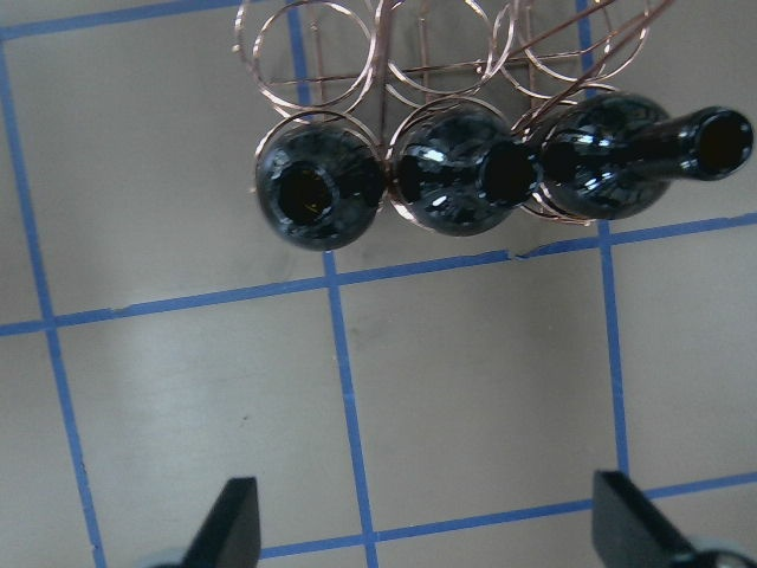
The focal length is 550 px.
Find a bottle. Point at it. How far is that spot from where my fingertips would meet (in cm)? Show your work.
Where the fingertips would meet: pixel (421, 482), depth ≈ 16.0 cm
Bottle: pixel (613, 150), depth ≈ 28.3 cm
Ahead = object depth - fingertip depth = 28.3 - 16.0 = 12.3 cm
Right of the fingertips ≈ 10.8 cm
Down from the fingertips ≈ -12.6 cm
Distance = √(ahead² + right² + down²) = √(12.3² + 10.8² + (-12.6)²) = 20.7 cm
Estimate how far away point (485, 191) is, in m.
0.217
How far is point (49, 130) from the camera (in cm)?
45.3
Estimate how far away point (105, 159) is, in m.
0.457
